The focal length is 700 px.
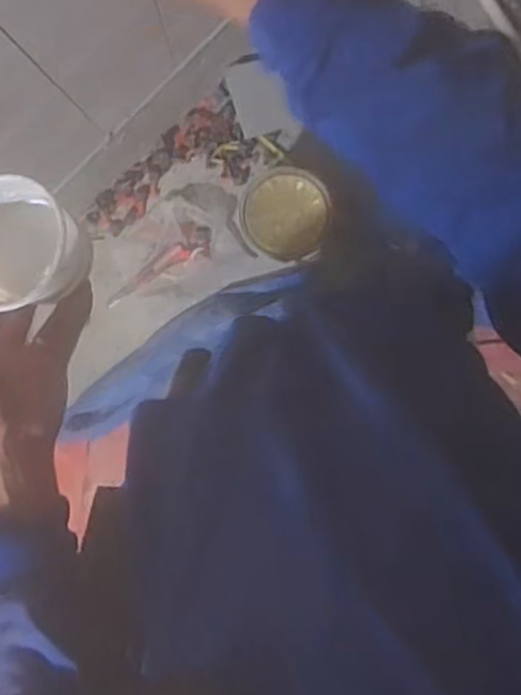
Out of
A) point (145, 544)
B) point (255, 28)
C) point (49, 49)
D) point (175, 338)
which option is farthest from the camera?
point (175, 338)

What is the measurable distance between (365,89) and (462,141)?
0.05m

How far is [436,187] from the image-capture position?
37.2 cm

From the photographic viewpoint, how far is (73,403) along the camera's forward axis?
4.679 ft

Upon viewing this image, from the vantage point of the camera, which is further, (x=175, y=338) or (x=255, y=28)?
(x=175, y=338)

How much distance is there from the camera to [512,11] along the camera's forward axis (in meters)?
1.45

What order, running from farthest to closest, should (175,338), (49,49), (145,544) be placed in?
(175,338)
(49,49)
(145,544)

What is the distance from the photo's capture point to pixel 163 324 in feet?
4.67

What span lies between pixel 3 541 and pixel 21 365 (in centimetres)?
11.6

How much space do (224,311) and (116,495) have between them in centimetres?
78.0

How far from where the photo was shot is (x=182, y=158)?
55.44 inches

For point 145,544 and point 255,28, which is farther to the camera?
point 145,544

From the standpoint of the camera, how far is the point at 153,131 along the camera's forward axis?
1.37 m

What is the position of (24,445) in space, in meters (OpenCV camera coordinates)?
(-0.163, 0.066, 0.481)

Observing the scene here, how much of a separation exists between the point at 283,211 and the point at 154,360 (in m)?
0.40

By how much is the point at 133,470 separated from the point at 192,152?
0.95 metres

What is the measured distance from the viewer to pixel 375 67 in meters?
0.34

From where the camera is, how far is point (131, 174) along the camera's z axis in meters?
1.42

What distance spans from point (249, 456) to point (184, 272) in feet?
3.28

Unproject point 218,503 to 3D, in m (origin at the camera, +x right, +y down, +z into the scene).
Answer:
(-0.027, 0.088, 0.434)

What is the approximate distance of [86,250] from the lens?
0.53m

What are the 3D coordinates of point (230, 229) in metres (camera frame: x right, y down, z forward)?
(-0.062, -0.240, 1.402)

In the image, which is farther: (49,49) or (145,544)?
(49,49)
